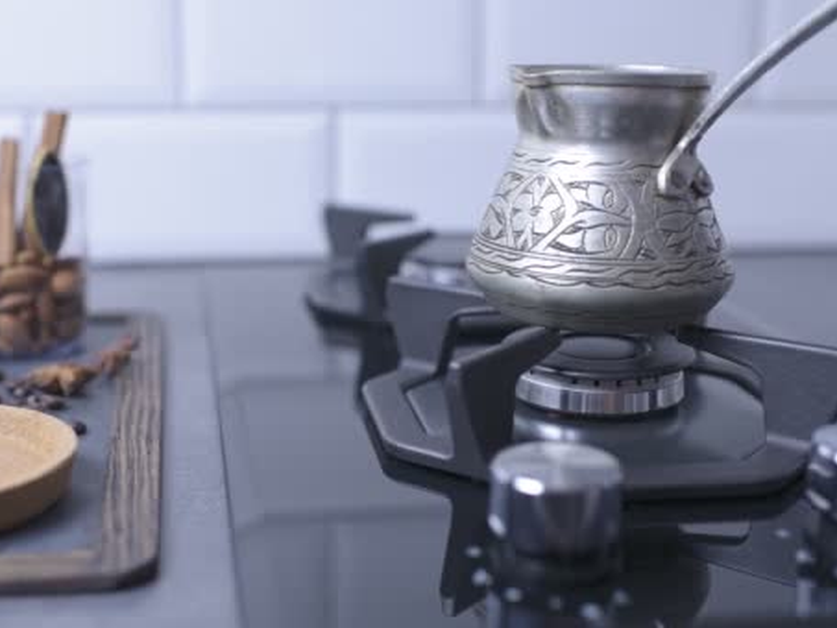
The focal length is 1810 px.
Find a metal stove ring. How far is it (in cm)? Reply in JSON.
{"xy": [601, 394], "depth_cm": 61.2}
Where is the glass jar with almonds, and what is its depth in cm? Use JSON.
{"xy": [10, 257], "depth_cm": 71.0}
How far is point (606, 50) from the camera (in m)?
0.895
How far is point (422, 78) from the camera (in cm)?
88.7
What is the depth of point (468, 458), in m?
0.583
